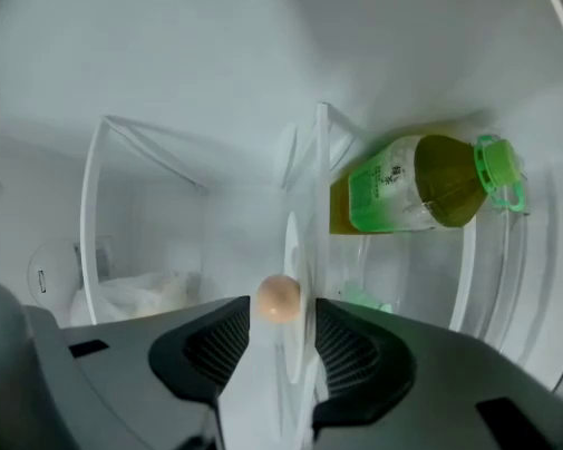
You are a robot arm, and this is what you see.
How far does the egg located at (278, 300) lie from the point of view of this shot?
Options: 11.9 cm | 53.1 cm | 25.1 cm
11.9 cm
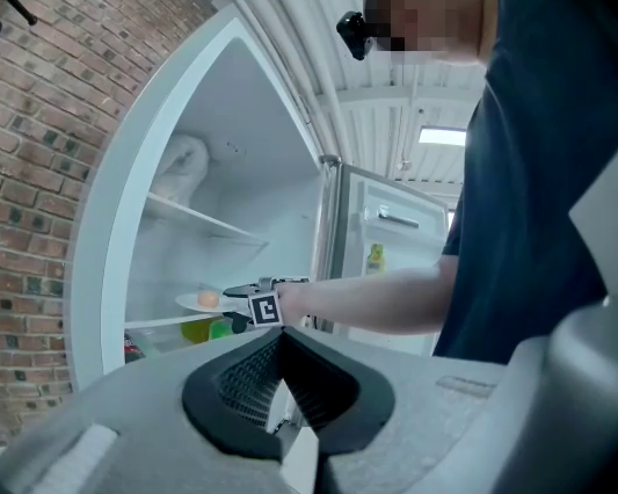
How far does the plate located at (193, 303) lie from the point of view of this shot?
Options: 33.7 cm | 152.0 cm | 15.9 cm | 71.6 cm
33.7 cm
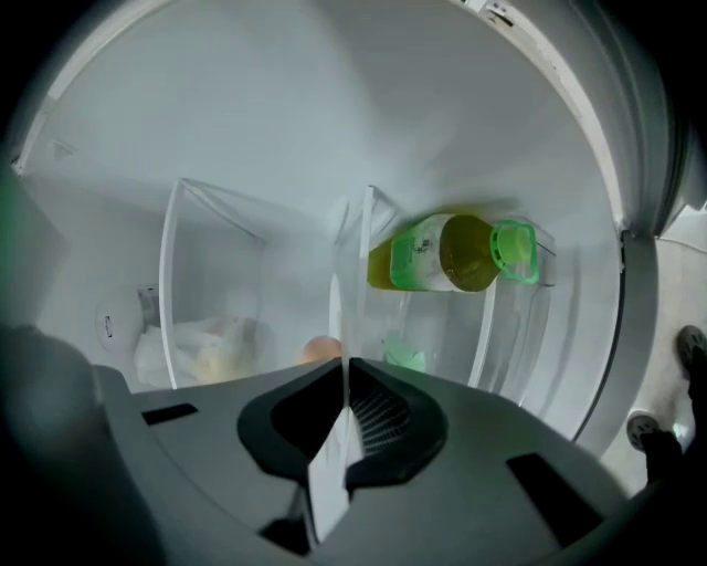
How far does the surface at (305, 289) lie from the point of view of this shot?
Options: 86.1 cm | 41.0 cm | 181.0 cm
41.0 cm
